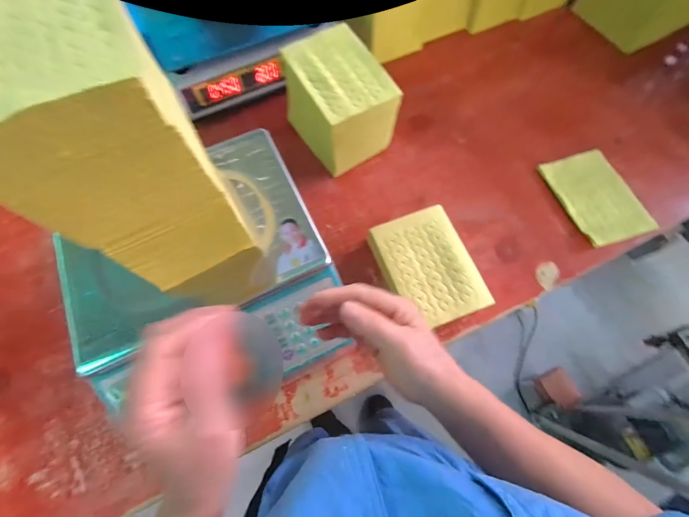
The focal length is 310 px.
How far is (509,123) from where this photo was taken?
0.567 m

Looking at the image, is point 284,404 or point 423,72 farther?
point 423,72

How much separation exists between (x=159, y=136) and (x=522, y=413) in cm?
145.4

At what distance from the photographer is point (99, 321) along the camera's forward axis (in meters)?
0.362

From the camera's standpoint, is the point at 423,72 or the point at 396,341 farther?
the point at 423,72

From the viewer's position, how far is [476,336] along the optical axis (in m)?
1.224

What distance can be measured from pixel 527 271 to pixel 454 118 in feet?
0.999

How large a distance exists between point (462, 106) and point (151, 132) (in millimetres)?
552

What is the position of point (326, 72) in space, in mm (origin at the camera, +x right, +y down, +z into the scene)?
(-26, -263, 438)

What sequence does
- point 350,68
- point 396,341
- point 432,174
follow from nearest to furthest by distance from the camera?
point 396,341 → point 350,68 → point 432,174

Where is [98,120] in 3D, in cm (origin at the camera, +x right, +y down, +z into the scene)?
(-15.1, -8.4, 18.9)

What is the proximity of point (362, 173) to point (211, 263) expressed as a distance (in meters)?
0.293

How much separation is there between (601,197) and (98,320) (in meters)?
0.738

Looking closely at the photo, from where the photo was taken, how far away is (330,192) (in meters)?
0.514

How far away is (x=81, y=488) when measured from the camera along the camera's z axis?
375 millimetres

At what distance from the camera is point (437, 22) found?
649 millimetres

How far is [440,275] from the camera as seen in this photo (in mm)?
427

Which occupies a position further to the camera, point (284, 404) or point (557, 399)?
point (557, 399)

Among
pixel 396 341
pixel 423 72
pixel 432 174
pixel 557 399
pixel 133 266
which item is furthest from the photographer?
pixel 557 399

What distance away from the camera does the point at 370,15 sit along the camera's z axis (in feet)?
1.774

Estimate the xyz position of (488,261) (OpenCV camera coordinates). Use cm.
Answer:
(22.0, 0.5, 47.1)

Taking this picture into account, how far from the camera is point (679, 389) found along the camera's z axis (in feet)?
3.294

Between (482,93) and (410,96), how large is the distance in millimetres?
141
